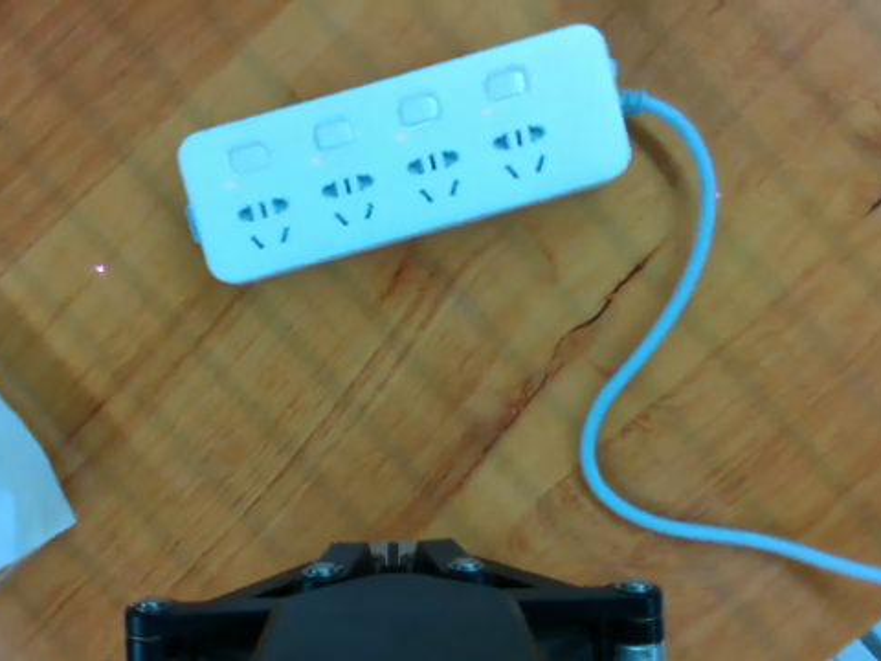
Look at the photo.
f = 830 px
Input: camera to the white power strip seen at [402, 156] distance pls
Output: Roughly 39.6 cm.
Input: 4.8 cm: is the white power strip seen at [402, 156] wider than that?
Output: yes
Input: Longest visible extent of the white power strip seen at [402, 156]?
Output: I'd say 21.0 cm.
